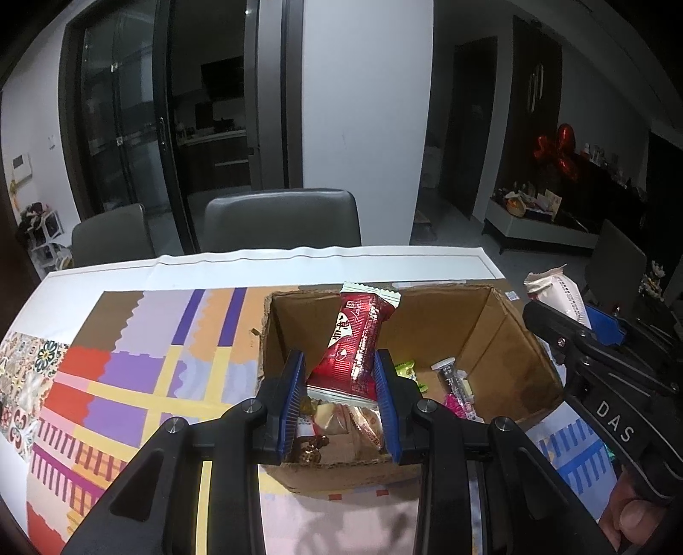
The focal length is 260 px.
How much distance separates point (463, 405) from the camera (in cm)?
26.4

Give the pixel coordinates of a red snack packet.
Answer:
(356, 343)

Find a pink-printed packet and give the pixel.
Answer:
[461,399]

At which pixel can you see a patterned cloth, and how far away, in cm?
(128,376), 29.6 cm

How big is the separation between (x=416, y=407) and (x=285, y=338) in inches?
7.85

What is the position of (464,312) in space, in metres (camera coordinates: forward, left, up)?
(0.263, -0.137, -0.024)

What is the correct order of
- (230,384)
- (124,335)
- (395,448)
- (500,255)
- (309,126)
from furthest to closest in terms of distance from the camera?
(500,255), (309,126), (124,335), (230,384), (395,448)

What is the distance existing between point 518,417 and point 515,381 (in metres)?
0.037

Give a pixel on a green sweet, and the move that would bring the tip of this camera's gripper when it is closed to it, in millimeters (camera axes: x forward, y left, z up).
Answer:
(406, 369), offset (175, -83, -62)

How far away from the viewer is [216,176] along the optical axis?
9.287ft

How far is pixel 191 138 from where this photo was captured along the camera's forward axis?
8.310 ft

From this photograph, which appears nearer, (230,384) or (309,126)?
(230,384)

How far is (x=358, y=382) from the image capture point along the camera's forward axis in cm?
10.8

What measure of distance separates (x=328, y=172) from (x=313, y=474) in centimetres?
124.7

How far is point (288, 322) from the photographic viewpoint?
0.802 feet

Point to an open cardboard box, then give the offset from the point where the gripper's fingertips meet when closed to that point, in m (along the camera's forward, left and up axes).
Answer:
(508, 341), offset (0.093, -0.173, -0.017)

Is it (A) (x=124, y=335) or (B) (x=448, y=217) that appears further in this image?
(B) (x=448, y=217)

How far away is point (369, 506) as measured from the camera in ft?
0.666

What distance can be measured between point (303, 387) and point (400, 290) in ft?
0.510

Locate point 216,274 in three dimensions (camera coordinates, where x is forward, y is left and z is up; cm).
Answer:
(49.9, 25.0, 3.2)

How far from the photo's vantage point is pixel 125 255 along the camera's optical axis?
1.948 ft

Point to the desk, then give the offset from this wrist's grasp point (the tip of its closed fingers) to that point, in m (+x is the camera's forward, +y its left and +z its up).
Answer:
(128, 273), offset (0.370, 0.524, 0.076)

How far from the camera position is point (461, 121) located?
2394 mm
